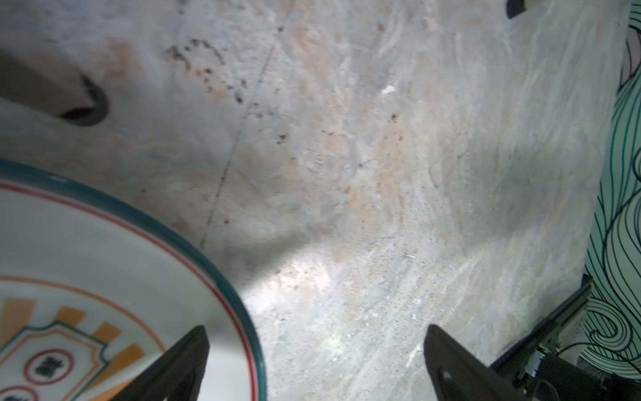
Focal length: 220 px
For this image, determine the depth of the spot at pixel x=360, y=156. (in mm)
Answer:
About 141 mm from the camera.
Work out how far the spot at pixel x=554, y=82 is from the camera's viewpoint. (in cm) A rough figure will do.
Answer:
Maybe 26 cm.
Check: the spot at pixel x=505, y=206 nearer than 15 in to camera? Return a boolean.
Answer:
true
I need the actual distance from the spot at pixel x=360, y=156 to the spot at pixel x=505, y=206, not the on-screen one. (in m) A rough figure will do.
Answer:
I'd say 0.21 m.
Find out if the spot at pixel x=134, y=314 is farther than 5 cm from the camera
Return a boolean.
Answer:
true
